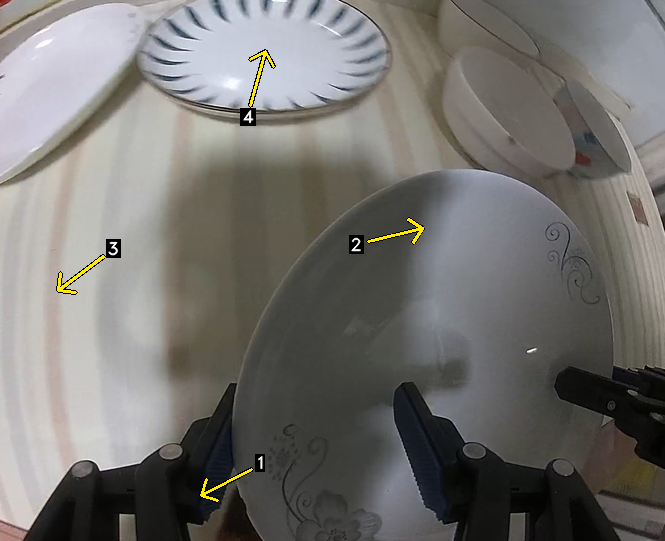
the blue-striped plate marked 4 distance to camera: 22 cm
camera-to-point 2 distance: 12 cm
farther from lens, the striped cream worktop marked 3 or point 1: the striped cream worktop marked 3
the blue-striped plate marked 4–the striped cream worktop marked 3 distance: 24 cm
